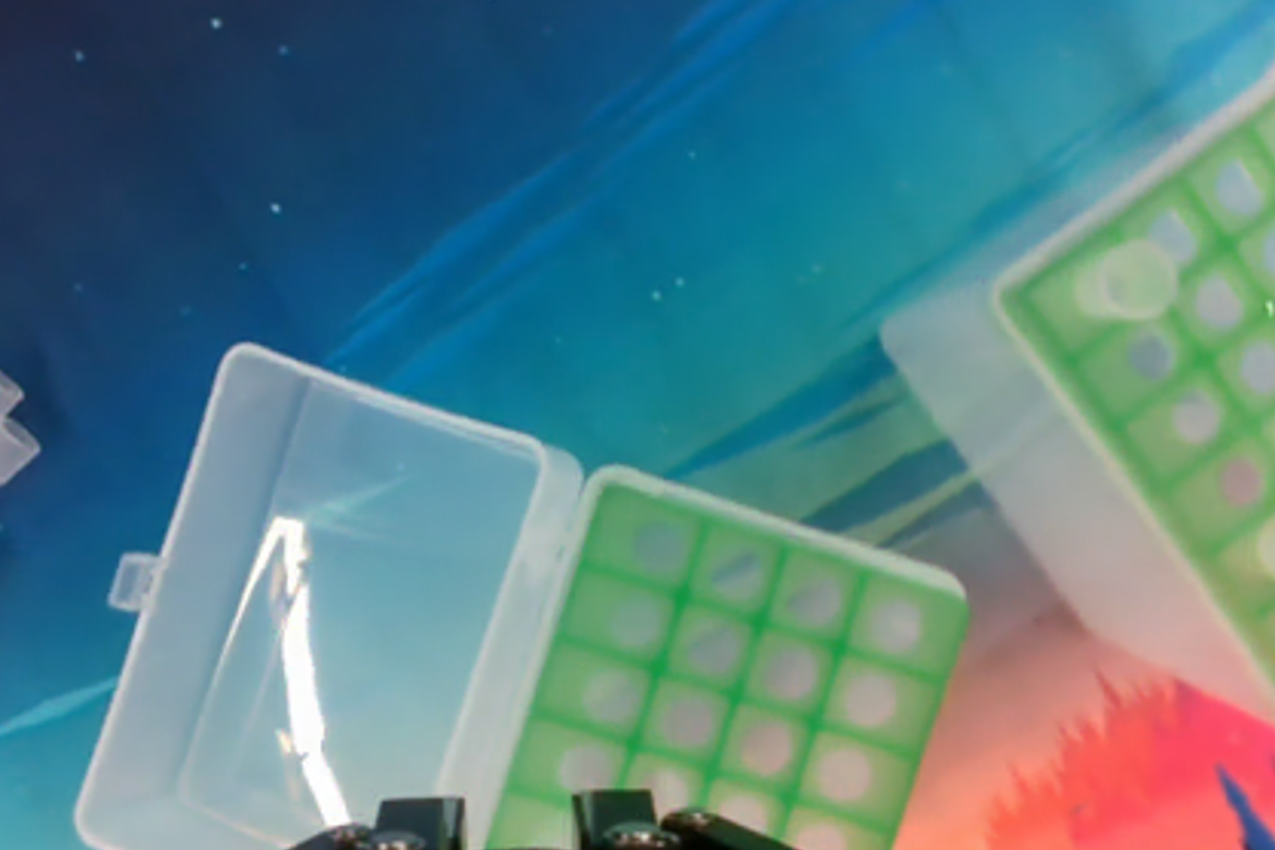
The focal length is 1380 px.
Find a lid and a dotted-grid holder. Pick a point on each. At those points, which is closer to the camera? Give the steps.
Lid: pixel (371, 524), depth ≈ 43.0 cm
Dotted-grid holder: pixel (750, 658), depth ≈ 29.9 cm
Comparison: 29.9 < 43.0
Closer to the camera: dotted-grid holder
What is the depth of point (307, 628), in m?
0.431
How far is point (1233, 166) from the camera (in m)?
0.295
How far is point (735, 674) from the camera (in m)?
0.299
